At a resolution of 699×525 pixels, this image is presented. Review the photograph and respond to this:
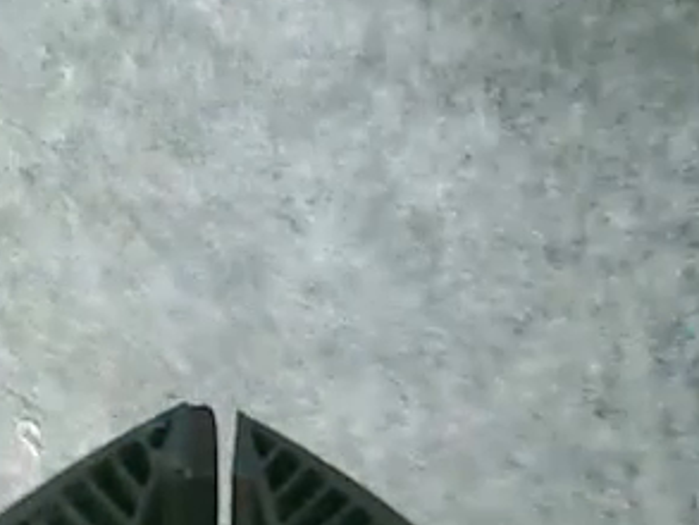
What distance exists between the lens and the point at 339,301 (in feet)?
0.708

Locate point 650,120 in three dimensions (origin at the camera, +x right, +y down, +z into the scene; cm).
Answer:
(5.7, -2.7, 20.7)

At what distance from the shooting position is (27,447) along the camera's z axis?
0.736 ft

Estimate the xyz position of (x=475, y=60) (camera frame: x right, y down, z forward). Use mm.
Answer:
(24, -38, 207)

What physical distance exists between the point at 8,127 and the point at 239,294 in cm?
5.8

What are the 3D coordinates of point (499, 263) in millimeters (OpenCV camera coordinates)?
(29, 0, 212)

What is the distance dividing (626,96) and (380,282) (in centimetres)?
5.9

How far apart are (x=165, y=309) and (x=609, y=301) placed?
8.8 cm

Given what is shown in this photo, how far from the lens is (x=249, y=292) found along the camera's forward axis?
0.711ft

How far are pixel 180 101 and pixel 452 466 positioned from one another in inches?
3.59

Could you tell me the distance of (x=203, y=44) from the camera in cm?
20.9

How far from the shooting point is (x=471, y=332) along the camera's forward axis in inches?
8.45

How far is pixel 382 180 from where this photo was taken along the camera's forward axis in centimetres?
21.2

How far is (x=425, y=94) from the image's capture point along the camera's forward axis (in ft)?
0.683

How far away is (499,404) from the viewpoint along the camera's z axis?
216mm

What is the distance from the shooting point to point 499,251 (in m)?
0.212

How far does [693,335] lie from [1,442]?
0.468 feet

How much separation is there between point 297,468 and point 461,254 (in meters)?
0.099
